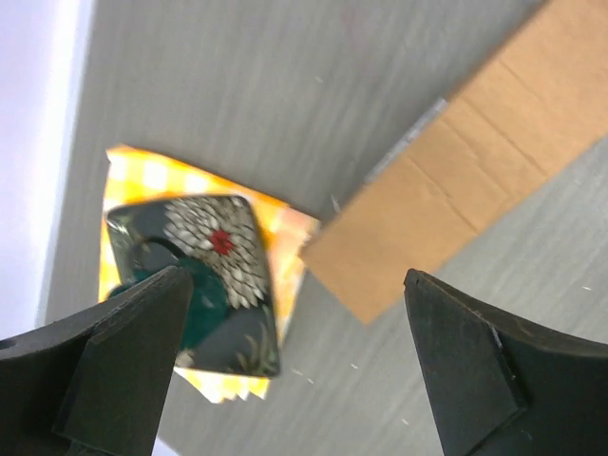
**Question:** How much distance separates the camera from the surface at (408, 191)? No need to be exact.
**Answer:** 24 centimetres

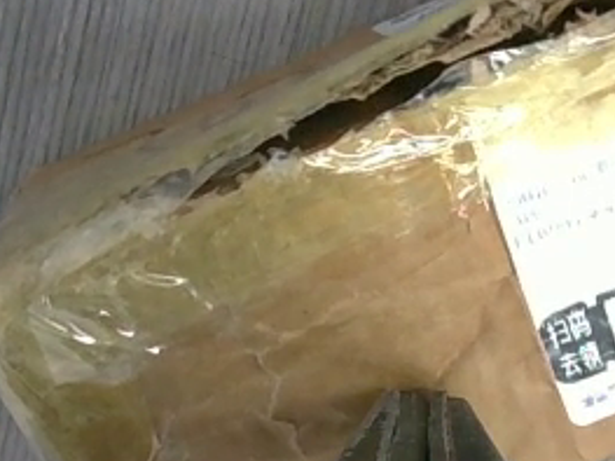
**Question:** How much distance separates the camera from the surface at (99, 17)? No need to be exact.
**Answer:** 19 centimetres

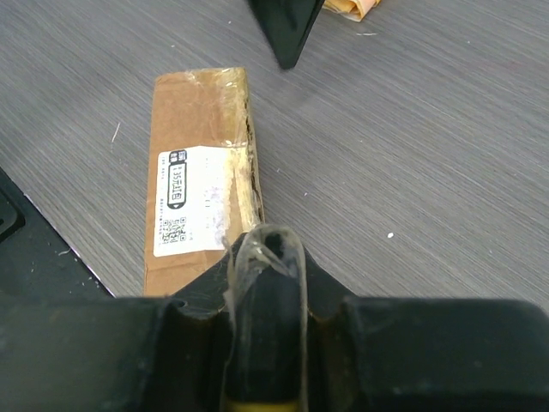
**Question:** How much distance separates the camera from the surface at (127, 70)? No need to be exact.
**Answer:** 37 centimetres

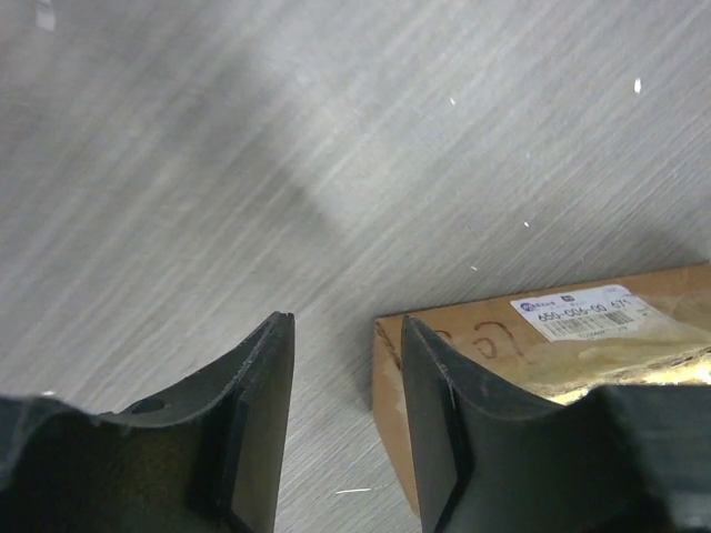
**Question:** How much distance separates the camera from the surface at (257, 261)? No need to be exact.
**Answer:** 19 centimetres

